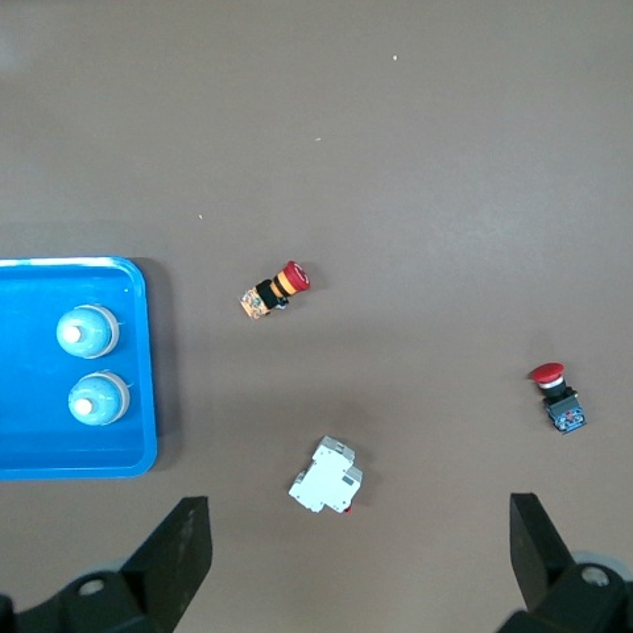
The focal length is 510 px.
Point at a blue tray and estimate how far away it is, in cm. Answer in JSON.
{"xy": [23, 376], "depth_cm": 63.0}
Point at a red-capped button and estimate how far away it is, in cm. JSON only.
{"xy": [546, 372], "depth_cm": 58.6}
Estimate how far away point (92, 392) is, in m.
0.593
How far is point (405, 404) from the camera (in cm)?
62.4
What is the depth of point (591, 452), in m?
0.624
